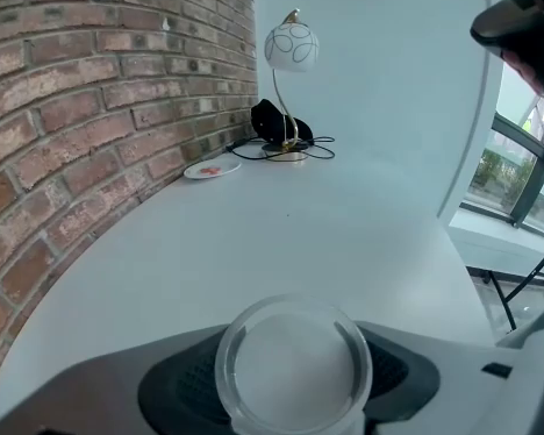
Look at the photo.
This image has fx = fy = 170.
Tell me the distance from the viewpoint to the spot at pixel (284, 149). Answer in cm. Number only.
51.4

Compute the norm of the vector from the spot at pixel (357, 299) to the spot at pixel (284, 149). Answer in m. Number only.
0.467

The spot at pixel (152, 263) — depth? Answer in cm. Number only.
20.5

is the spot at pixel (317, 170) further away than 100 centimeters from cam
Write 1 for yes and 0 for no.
0

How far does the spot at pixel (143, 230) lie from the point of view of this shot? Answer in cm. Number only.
26.7

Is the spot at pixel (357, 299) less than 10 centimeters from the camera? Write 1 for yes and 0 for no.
0

